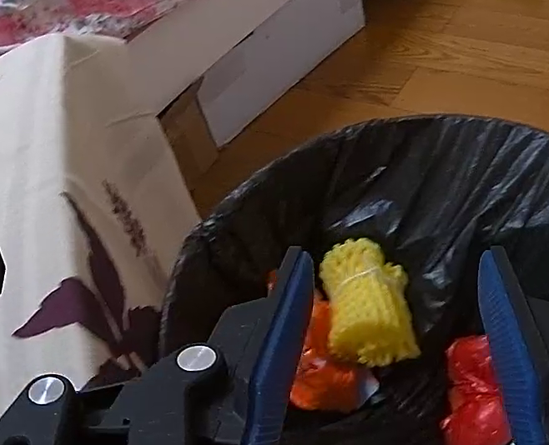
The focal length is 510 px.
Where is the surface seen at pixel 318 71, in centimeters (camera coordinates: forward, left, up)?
(138.3, -11.6, 41.8)

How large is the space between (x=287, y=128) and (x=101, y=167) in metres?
0.941

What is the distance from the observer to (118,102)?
1.542ft

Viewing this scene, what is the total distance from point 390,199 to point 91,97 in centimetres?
25.9

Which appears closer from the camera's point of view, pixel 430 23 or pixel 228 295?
pixel 228 295

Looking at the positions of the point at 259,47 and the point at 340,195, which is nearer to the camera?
the point at 340,195

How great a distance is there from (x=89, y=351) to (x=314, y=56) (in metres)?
1.307

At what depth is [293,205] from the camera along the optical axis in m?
0.335

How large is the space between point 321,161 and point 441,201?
3.20 inches

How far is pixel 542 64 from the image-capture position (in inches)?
46.42

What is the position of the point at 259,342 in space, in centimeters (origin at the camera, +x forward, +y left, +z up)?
(8.8, 0.3, -2.1)

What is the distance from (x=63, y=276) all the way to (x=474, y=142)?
0.246 meters

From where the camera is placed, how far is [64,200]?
24.1cm

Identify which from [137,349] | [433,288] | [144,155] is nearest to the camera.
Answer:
[137,349]

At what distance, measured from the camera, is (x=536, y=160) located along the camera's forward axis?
27.7 cm

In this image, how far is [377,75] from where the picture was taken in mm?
1309

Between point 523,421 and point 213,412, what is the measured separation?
0.047 meters

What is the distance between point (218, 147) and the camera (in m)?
1.255

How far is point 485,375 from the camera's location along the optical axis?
10.33 inches

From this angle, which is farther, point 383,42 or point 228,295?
point 383,42

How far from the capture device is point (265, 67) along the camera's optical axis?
4.126 feet

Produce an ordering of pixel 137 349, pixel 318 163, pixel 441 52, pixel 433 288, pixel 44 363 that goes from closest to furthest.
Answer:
1. pixel 44 363
2. pixel 137 349
3. pixel 433 288
4. pixel 318 163
5. pixel 441 52

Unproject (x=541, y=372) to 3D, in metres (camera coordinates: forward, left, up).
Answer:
(0.072, -0.041, -0.026)
